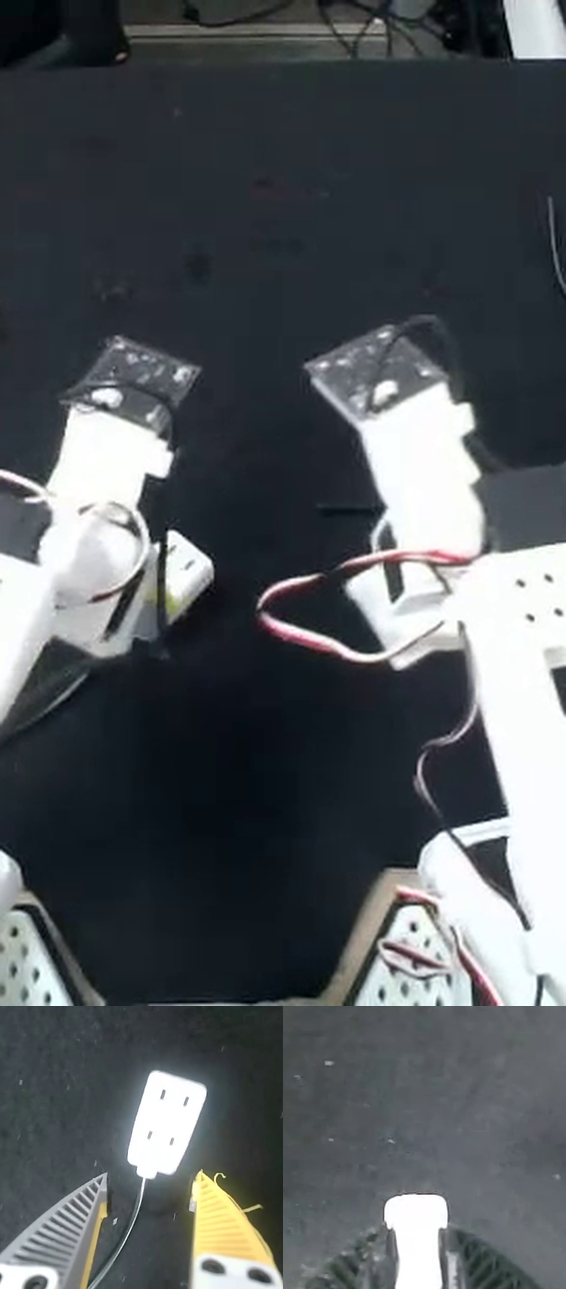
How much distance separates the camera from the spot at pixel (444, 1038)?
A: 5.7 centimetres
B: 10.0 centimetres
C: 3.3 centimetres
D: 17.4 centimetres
D
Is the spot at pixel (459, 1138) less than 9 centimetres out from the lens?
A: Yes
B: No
B
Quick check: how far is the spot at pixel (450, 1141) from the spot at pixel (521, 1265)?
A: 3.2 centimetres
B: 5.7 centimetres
B
